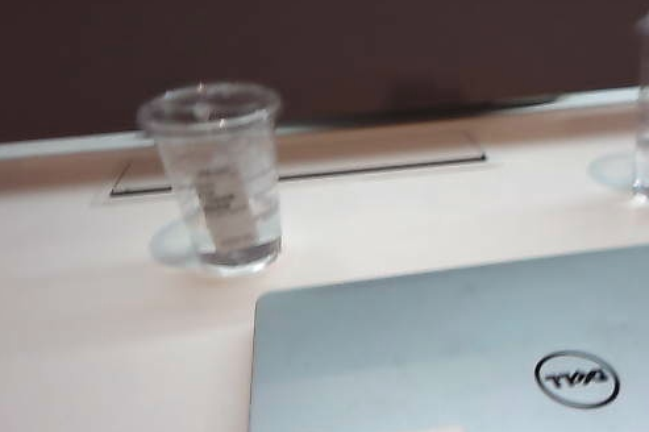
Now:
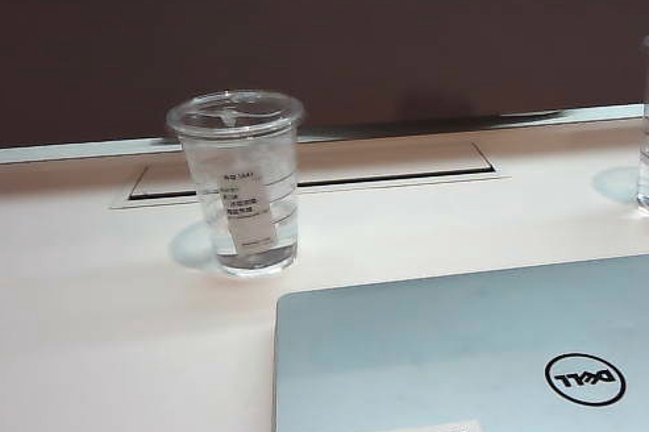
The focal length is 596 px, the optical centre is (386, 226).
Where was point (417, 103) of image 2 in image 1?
[408, 91]
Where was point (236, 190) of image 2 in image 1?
[212, 186]
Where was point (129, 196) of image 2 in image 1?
[111, 193]
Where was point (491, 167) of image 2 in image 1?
[483, 156]
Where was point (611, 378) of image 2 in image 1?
[604, 378]
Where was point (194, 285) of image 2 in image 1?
[173, 284]
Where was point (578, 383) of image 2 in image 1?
[569, 384]
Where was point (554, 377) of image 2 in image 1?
[544, 377]
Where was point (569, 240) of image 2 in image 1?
[563, 231]
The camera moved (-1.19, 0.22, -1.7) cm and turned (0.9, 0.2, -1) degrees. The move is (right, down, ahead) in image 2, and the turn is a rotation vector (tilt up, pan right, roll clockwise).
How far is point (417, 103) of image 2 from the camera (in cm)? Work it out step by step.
In image 1: (408, 91)
Lens distortion: small
With the camera's turn undone = (408, 91) rotated by (-0.9, -0.2, 1) degrees = (408, 101)
Disparity in x = 408 - 417 = -9 px, too small to triangulate
Depth ≈ 71.7 cm
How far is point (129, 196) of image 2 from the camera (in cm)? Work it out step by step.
In image 1: (111, 193)
Lens distortion: small
With the camera's turn undone = (111, 193) rotated by (-0.9, -0.2, 1) degrees = (109, 198)
Disparity in x = 109 - 129 = -20 px
Pixels from centre = 109 - 386 = -277 px
Depth = (focal length · move right - pixels from centre · move ahead) / disparity = (596 · (-1.19) - (-277) · (-1.7)) / (-20) = (-709.24 - 470.9) / (-20) = -1180.14 / (-20) = 59.0 cm
